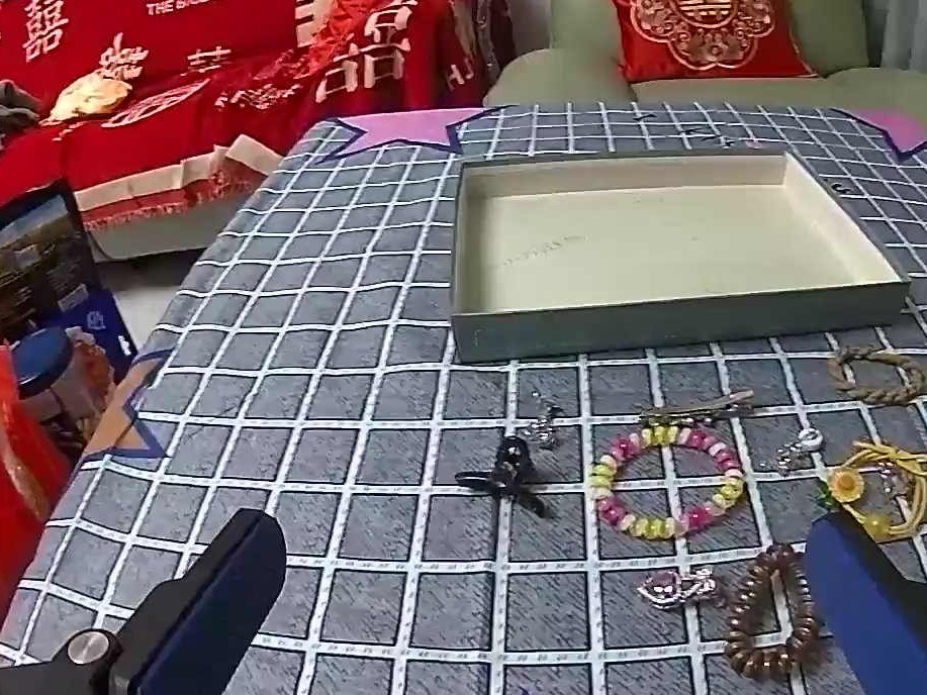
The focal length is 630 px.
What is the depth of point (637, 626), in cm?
23.2
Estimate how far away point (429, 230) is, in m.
0.481
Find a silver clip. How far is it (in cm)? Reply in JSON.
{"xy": [735, 403], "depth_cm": 32.1}
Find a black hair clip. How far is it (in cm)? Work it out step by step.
Pixel: (511, 476)
Opposite edges: (499, 498), (522, 438)
Size in the image = √((522 − 499)² + (498 − 438)²) = 64 px
True size ≈ 3.1 cm
Distance = focal length × true size / size in the image = 630 × 3.1 / 64 = 30.5 cm
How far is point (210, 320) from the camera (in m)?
0.400
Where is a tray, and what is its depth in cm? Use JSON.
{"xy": [667, 249], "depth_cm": 43.9}
